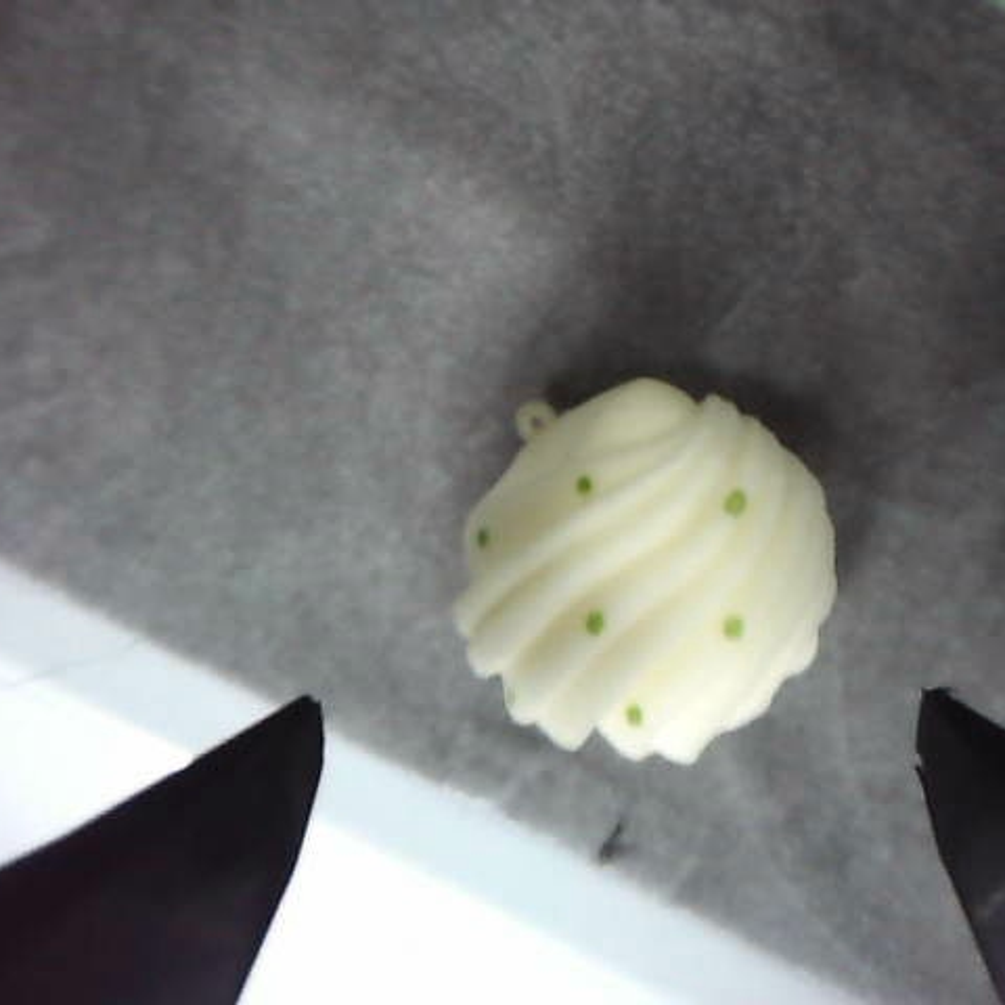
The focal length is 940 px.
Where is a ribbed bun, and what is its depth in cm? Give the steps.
Position in the image: (650, 568)
Edge pixels: (466, 525), (824, 621)
Apparent size = √((824 - 466)² + (621 - 525)²) = 371 px
Actual size ≈ 5.5 cm
Distance = focal length · actual size / apparent size = 940 · 5.5 / 371 = 13.9 cm
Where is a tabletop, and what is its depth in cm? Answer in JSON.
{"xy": [250, 252], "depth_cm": 14.9}
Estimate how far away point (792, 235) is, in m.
0.140
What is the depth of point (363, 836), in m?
0.178
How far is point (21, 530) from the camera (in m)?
0.167
